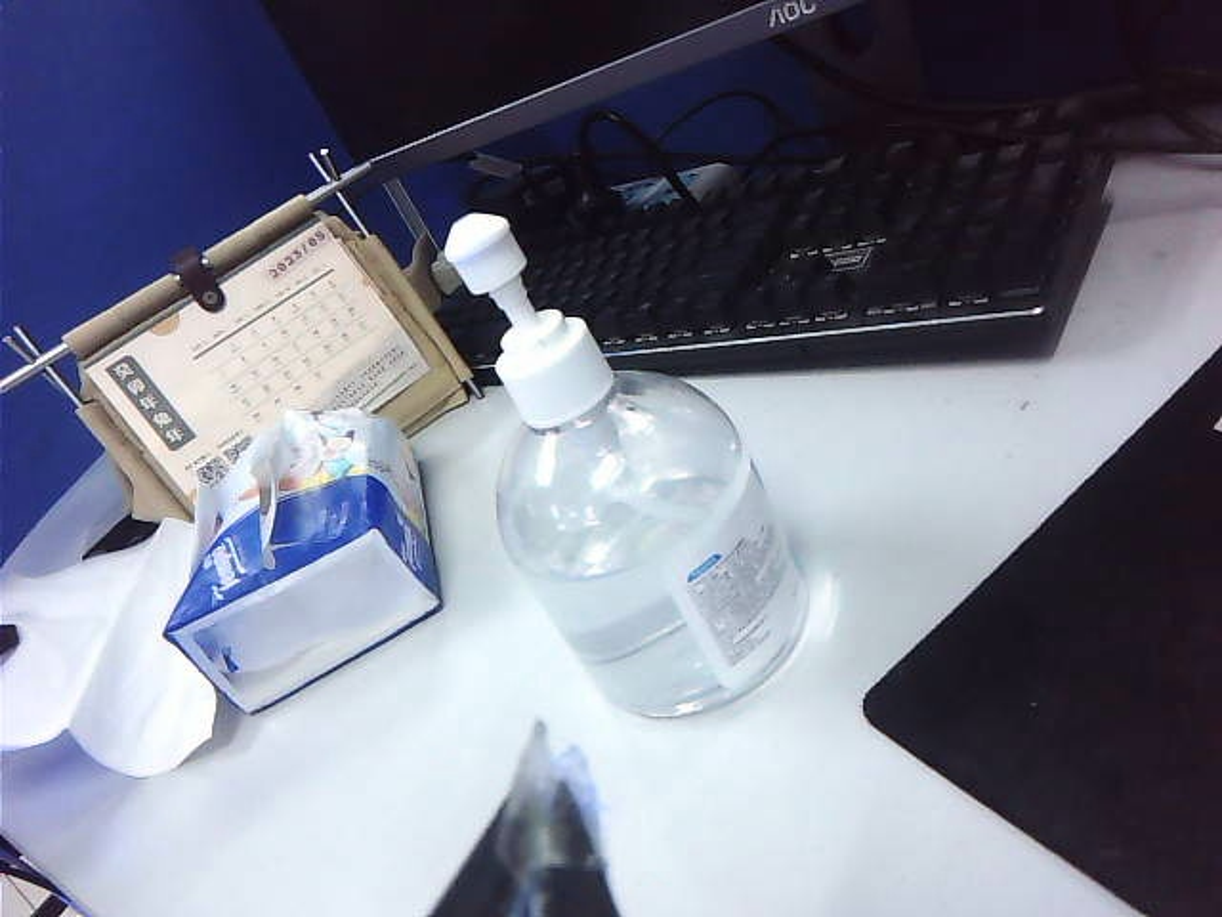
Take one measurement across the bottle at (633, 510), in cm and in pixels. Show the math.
Actual span ≈ 16.6 cm
Opposite edges: (478, 214), (732, 699)
Span in the image = sqrt((732 - 478)^2 + (699 - 214)^2) = 547 px
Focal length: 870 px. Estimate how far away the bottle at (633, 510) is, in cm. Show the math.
Distance from the camera = focal length * actual span / span in the image = 870 * 16.6 / 547 = 26.4 cm
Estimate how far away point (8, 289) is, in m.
0.626
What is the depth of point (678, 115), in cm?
63.2
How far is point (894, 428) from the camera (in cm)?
36.0
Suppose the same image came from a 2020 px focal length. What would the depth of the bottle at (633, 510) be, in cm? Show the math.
Distance from the camera = focal length * actual span / span in the image = 2020 * 16.6 / 547 = 61.3 cm
